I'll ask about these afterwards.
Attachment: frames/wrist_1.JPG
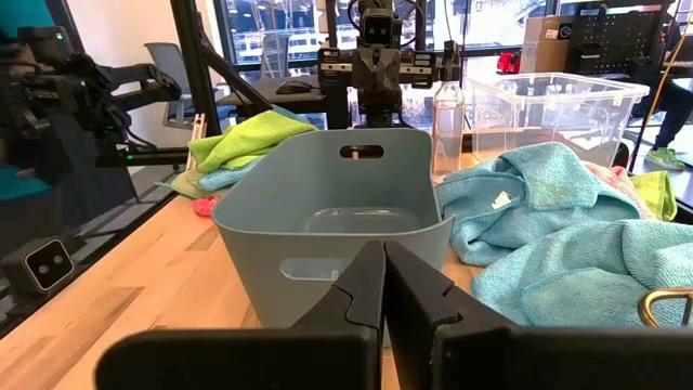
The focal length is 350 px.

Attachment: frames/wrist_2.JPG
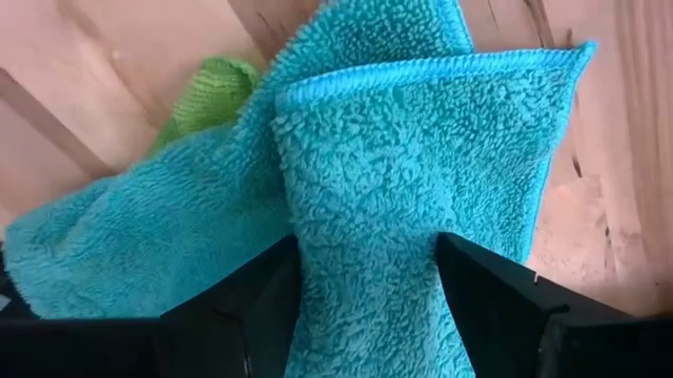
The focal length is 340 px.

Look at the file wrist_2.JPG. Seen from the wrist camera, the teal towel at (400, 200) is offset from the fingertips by 0.6 cm right.
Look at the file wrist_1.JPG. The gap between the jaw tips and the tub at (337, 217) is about 38.8 cm.
